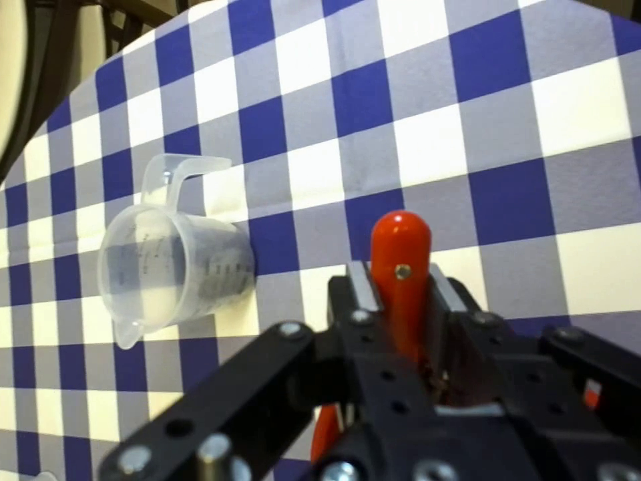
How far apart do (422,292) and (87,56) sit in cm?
105.1

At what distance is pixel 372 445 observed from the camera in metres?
0.086

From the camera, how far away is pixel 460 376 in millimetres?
134

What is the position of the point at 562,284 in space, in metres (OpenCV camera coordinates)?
(0.132, 0.024, 0.273)

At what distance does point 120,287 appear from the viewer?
1.117 ft

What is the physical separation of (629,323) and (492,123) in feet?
0.426

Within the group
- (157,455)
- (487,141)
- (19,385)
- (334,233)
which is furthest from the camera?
(19,385)

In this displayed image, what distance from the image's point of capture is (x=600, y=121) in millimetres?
267

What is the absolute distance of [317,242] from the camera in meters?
0.346

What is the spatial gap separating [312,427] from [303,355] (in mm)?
248

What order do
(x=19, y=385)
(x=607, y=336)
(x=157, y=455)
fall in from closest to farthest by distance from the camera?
(x=157, y=455) < (x=607, y=336) < (x=19, y=385)

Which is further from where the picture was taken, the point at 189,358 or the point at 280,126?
the point at 189,358

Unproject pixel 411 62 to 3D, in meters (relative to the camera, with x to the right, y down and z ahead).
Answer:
(0.058, -0.114, 0.317)

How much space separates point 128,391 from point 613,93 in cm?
42.5

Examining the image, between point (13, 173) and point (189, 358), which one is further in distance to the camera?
point (13, 173)

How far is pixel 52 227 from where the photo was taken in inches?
19.48

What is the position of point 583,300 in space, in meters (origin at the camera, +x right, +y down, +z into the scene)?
(0.140, 0.032, 0.268)

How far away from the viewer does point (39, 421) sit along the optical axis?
0.495 metres

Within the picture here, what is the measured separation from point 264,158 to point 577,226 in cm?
21.4

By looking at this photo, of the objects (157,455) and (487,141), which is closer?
(157,455)

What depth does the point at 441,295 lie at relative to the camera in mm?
149

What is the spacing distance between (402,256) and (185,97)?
316 mm

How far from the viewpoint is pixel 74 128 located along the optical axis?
1.580 ft
